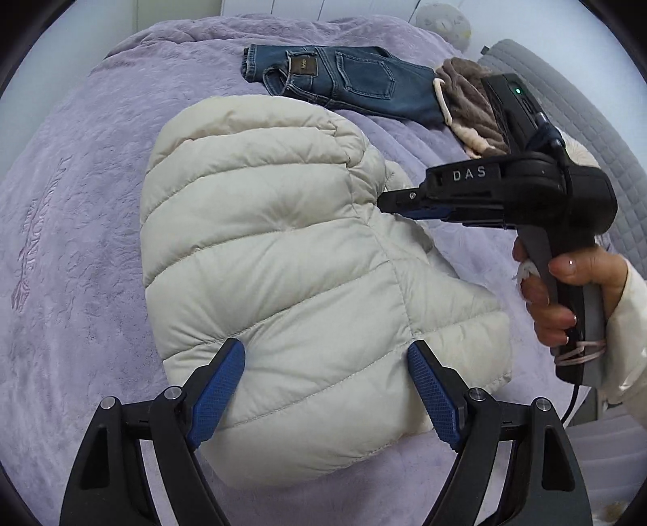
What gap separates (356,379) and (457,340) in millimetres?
58

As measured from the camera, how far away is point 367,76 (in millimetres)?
378

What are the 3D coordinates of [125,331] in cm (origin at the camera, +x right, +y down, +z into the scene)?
(-16.7, 4.7, 15.3)

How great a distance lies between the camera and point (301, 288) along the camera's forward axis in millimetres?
110

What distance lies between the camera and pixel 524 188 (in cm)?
9.2

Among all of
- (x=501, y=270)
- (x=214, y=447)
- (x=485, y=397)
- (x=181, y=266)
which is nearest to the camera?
(x=485, y=397)

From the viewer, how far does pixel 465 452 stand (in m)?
0.04

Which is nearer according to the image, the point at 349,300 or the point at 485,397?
the point at 485,397

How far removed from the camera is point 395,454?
0.17 m

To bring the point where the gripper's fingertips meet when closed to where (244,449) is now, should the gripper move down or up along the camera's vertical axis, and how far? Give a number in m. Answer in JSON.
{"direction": "down", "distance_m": 0.040}

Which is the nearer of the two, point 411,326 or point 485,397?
point 485,397

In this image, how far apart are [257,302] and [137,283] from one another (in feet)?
0.49

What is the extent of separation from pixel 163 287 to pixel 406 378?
126 mm

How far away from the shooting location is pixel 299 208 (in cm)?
12.6

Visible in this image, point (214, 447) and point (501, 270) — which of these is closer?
point (214, 447)

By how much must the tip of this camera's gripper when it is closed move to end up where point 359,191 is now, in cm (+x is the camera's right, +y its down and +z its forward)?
(2.2, -8.9, 2.4)

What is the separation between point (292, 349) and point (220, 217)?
71 mm

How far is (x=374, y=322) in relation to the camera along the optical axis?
0.11m

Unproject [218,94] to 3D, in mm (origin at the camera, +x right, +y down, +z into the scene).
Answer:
(-181, -304, 307)

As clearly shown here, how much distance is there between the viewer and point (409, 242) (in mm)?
158

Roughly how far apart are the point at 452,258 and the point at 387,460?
0.24m

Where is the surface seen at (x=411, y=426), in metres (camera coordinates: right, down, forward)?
(0.041, 0.072, 0.099)

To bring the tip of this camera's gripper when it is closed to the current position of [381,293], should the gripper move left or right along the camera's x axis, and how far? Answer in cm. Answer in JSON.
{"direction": "right", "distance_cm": 2.7}

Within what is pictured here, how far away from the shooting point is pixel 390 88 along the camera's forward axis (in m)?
0.39

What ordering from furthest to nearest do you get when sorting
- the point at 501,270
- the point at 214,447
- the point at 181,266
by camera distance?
the point at 501,270, the point at 181,266, the point at 214,447

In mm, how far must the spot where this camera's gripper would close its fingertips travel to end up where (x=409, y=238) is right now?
87

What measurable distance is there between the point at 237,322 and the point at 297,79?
0.41 meters
